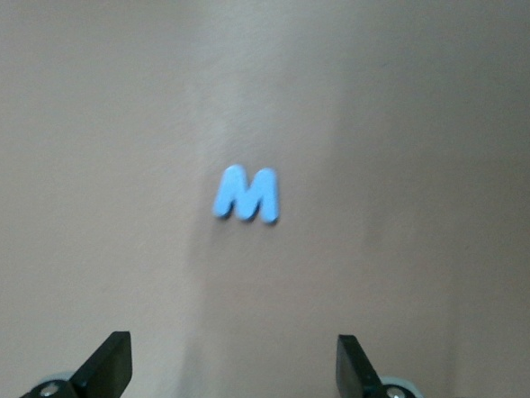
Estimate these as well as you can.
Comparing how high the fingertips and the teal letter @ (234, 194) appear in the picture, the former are lower.
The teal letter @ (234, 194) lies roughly 0.091 m from the fingertips.
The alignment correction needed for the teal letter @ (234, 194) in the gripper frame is 0.003 m to the left and 0.073 m up.
